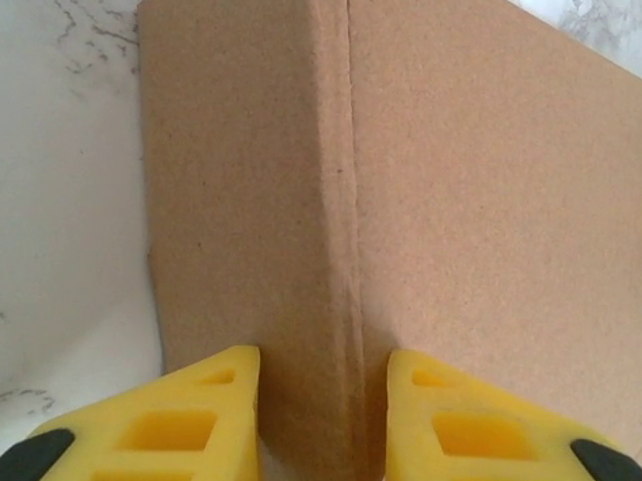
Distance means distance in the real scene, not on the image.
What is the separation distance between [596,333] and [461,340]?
92 millimetres

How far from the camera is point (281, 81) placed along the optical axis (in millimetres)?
81

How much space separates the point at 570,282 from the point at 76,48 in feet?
0.465

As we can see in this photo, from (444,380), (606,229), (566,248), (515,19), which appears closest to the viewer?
(444,380)

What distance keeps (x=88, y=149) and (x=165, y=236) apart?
22 mm

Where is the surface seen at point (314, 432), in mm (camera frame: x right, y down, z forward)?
(-1, 31, 86)

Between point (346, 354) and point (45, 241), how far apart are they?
2.30 inches

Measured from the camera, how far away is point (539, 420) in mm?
69

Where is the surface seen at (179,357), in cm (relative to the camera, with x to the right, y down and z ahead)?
(-2.9, 2.4, 11.0)

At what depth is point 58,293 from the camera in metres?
0.098

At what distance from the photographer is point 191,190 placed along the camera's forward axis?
98 millimetres

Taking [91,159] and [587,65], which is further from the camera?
[587,65]

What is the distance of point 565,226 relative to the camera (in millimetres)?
152

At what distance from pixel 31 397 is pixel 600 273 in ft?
0.553

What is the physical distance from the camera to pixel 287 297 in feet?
0.281

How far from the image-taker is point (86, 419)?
0.068m

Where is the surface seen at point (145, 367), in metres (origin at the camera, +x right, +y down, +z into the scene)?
(-0.037, 0.027, 0.112)

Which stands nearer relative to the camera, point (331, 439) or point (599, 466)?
point (599, 466)

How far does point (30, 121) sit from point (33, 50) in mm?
13

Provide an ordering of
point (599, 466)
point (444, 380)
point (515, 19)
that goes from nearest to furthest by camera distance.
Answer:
point (599, 466), point (444, 380), point (515, 19)

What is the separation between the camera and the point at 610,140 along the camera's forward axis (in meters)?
0.183

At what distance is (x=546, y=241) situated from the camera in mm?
142
